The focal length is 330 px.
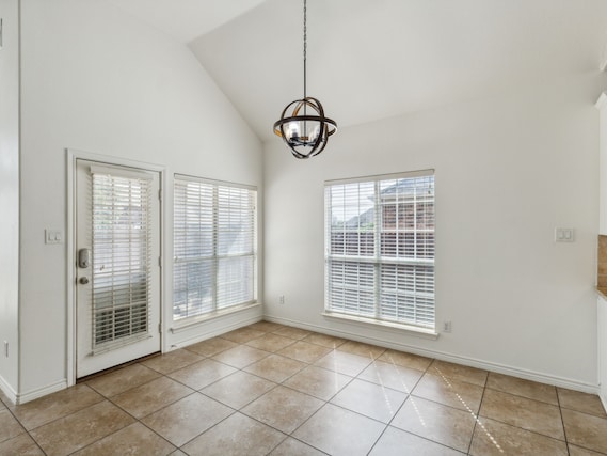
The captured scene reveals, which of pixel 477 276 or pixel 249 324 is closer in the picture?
pixel 477 276

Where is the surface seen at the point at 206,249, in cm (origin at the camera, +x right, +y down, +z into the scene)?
(-123, 27, 418)

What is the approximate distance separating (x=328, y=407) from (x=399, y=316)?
1.58 metres

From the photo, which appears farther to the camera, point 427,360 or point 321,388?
point 427,360

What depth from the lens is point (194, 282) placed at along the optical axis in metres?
4.07

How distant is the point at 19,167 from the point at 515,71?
14.1 feet

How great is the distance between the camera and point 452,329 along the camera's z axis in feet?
11.4

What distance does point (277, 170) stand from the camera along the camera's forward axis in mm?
4816

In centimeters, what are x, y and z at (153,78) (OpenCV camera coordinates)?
(-162, -161, 355)

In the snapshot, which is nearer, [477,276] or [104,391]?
[104,391]

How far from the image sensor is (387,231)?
391cm

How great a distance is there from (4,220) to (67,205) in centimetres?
56

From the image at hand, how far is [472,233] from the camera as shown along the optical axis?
11.1 feet

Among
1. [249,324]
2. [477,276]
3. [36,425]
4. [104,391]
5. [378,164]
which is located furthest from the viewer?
[249,324]

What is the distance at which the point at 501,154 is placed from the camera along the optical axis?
320cm

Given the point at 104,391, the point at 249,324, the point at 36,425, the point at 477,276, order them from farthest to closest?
the point at 249,324
the point at 477,276
the point at 104,391
the point at 36,425

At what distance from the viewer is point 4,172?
2.86 m

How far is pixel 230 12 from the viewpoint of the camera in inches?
130

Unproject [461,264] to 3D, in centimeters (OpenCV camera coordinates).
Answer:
(162, 37, 344)

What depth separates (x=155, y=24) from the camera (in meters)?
3.49

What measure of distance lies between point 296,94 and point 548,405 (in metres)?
3.87

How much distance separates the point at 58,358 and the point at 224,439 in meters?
1.73

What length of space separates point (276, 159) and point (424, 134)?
2075 mm
